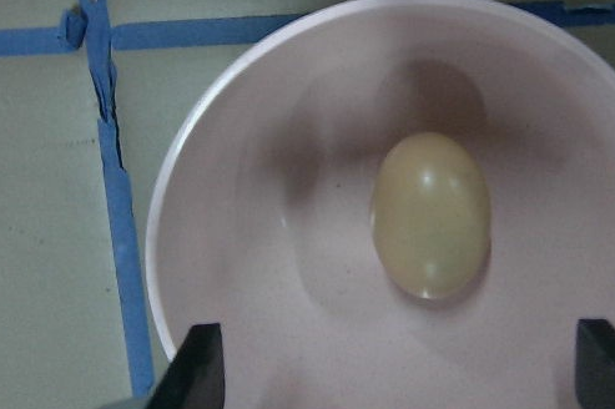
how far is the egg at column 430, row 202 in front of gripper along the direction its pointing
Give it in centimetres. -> 3.4 centimetres.
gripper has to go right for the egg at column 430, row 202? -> Yes.
